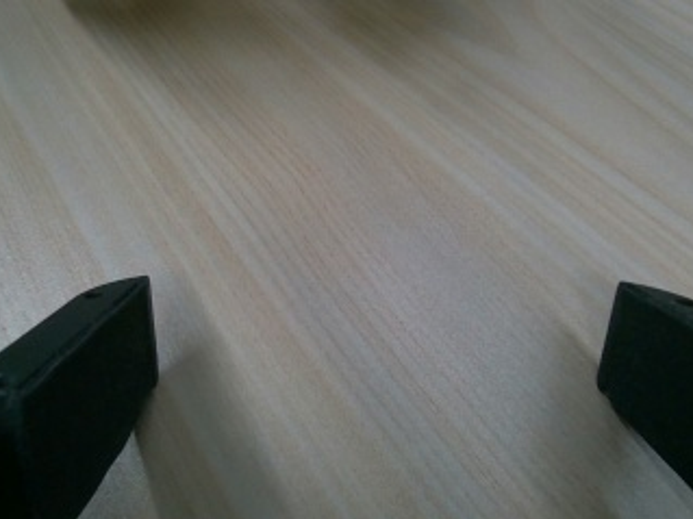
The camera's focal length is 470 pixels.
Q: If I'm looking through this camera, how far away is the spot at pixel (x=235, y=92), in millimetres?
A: I'd estimate 134 mm.
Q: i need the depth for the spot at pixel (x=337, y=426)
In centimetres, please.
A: Looks like 9.3 cm.
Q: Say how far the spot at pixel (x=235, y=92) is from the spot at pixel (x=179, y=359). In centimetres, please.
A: Estimated: 7.8 cm.
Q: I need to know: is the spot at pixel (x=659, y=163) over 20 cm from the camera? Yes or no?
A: no
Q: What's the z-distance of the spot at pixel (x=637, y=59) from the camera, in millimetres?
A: The spot at pixel (x=637, y=59) sits about 145 mm away.
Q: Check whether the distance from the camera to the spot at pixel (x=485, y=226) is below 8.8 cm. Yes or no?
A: no
